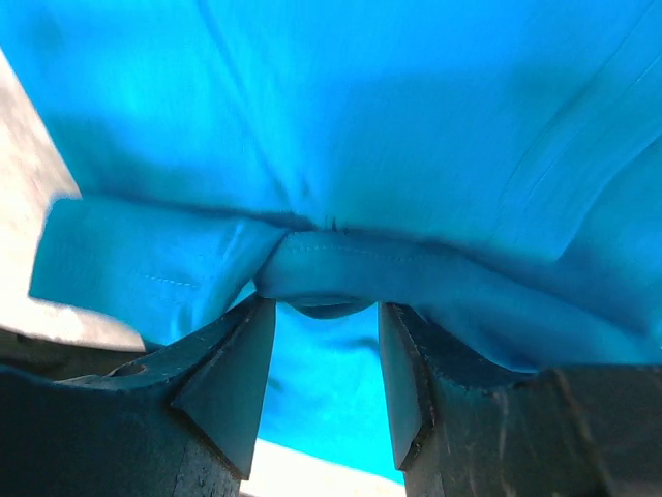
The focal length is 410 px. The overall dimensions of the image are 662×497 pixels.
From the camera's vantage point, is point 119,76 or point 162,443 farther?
point 119,76

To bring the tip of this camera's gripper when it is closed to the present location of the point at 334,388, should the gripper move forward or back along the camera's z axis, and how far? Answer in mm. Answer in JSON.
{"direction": "forward", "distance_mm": 39}

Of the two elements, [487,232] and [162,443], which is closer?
[162,443]

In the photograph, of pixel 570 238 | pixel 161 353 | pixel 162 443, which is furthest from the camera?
pixel 570 238

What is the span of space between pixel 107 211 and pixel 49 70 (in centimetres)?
4.7

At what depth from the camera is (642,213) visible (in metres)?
0.103

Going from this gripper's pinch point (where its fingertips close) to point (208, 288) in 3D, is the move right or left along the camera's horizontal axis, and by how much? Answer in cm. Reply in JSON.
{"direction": "left", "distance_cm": 3.6}

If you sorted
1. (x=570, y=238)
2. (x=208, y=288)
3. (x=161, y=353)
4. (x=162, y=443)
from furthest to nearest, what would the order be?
(x=208, y=288) → (x=570, y=238) → (x=161, y=353) → (x=162, y=443)

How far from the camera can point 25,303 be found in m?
0.250

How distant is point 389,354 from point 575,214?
0.204ft

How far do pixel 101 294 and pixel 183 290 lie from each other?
34mm

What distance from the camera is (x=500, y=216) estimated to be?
10.9 cm

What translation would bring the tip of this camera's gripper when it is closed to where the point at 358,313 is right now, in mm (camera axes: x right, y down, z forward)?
(12, 7, 4)

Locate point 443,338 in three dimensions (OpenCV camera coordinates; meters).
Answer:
(0.025, 0.022, 0.096)

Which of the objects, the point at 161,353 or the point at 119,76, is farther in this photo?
the point at 119,76

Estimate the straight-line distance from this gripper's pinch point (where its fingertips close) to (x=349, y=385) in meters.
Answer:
0.057

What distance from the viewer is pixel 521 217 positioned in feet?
0.354

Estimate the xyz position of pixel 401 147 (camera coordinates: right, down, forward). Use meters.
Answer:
(0.016, -0.026, 0.107)

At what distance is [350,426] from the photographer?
0.204 metres

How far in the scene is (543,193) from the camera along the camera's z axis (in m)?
0.103

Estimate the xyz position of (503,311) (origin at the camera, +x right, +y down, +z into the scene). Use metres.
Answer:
(0.047, 0.019, 0.117)

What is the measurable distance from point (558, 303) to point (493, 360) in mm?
26

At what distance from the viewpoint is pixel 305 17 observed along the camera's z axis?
0.311 feet

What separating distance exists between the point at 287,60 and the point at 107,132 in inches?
2.93

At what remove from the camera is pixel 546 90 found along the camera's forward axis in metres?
0.089

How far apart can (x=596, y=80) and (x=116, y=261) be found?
0.148 metres

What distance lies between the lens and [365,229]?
126mm
